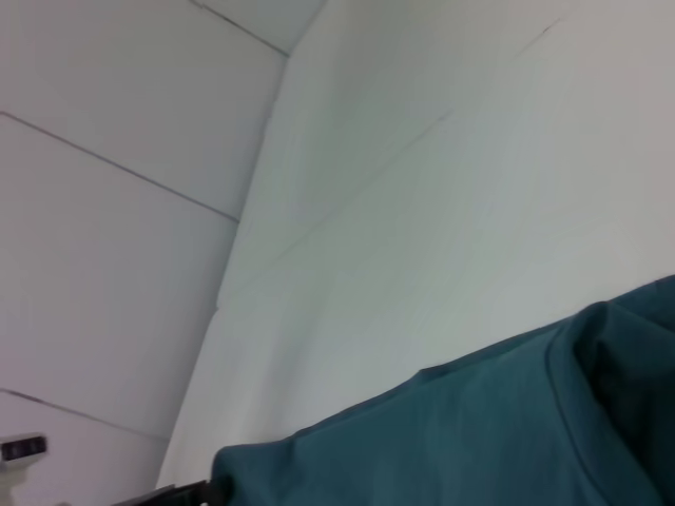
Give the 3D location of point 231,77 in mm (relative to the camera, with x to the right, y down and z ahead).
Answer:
(-214, -342, 1224)

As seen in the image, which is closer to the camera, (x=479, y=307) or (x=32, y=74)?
(x=479, y=307)

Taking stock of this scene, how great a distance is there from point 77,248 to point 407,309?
704 mm

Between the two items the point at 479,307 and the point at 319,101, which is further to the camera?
the point at 319,101

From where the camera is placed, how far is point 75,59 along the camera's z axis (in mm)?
1086

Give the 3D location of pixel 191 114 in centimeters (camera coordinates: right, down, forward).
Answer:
(-27.6, -25.7, 116.2)

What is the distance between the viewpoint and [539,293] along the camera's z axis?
0.358 metres

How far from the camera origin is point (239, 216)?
3.776ft

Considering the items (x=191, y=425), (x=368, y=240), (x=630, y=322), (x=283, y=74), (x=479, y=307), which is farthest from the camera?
(x=283, y=74)

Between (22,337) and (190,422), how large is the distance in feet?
0.917

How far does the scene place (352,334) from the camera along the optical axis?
0.544m

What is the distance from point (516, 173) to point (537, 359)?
0.189 metres

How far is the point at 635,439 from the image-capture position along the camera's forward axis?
25.2 cm

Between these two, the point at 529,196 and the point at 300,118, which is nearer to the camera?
the point at 529,196

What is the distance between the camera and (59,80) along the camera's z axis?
106.3cm

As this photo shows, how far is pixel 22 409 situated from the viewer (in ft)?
2.998

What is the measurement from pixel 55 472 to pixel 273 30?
2.829 ft

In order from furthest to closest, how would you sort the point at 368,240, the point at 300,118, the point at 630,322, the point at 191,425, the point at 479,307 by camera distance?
1. the point at 300,118
2. the point at 191,425
3. the point at 368,240
4. the point at 479,307
5. the point at 630,322

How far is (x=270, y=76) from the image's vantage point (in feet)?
4.154

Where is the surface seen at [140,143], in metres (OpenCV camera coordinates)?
(-0.347, -0.193, 1.100)

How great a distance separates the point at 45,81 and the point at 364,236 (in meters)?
0.722

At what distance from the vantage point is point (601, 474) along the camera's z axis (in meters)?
0.229

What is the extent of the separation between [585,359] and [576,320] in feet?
0.055
